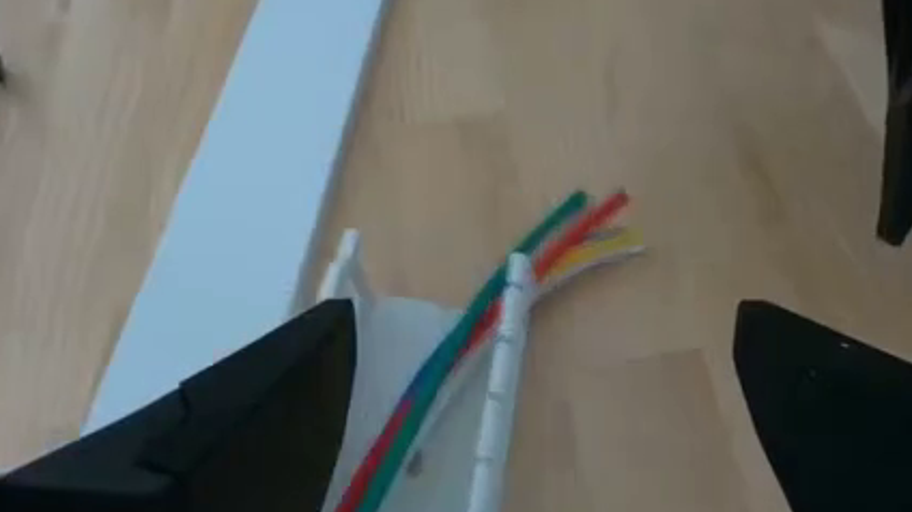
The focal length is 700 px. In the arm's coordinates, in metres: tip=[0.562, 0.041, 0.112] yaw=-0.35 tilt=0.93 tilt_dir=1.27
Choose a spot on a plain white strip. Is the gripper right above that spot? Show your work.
Plain white strip: pixel (218, 291)
Where the gripper would land: (552, 478)
Gap right in the image ≈ -0.104 m
Gap up in the image ≈ 0.056 m
Image right, in the arm's axes = (cos(yaw), sin(yaw)) = (cos(-0.35), sin(-0.35)) = (0.939, -0.343)
Image up, in the arm's axes = (-sin(yaw), cos(yaw)) = (0.343, 0.939)
Move = gap right × image right + gap up × image up = -0.104 × (0.939, -0.343) + 0.056 × (0.343, 0.939) = (-0.078, 0.088) m
Target = tip + move = (0.562, 0.041) + (-0.078, 0.088) = (0.484, 0.129) m
Distance to move = √((-0.078)² + 0.088²) = 0.118 m
Lined up (within 0.02 m)? 0.118 ≥ 0.02, so no
